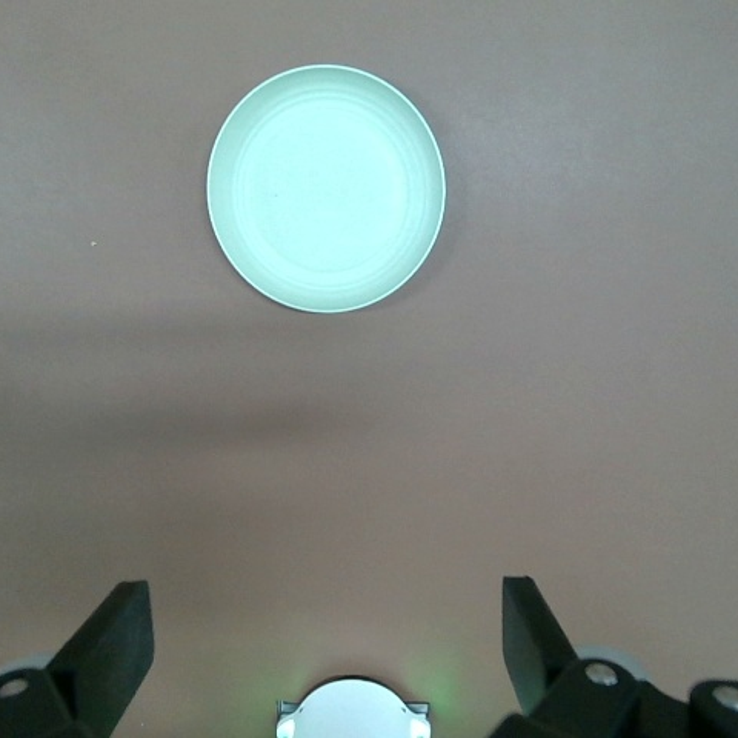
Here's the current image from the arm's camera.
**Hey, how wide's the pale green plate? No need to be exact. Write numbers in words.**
two hundred twenty-four millimetres

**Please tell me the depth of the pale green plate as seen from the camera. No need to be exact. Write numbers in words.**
five hundred seventy-three millimetres

